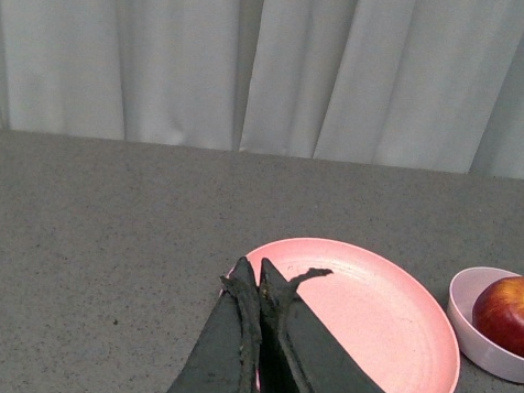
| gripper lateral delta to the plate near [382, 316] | Right 17 cm |
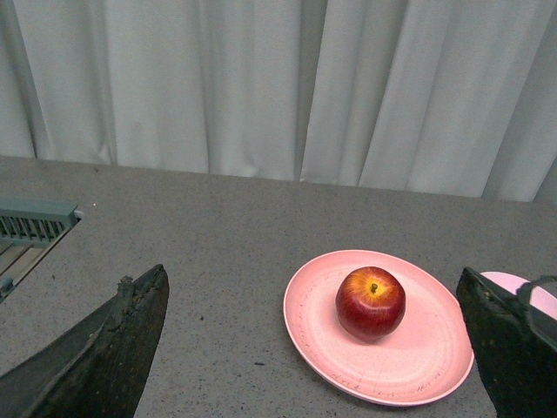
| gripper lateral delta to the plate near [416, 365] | Right 15 cm |
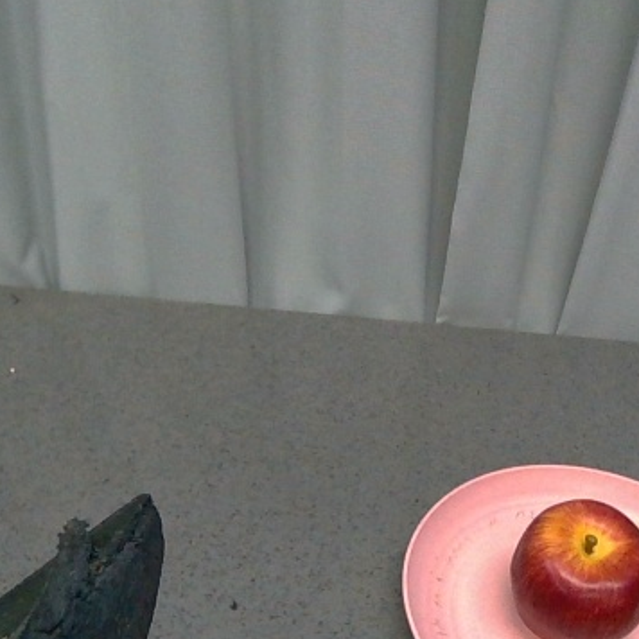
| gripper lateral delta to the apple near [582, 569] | Right 9 cm |
